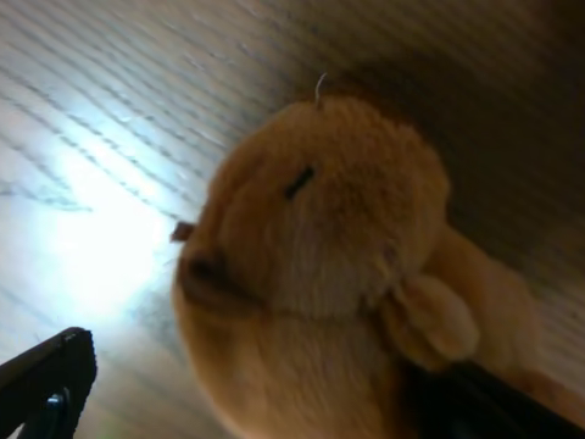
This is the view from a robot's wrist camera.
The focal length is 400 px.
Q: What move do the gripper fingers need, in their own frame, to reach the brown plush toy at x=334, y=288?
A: Go 17 millimeters to the right, 27 millimeters up and 9 millimeters back.
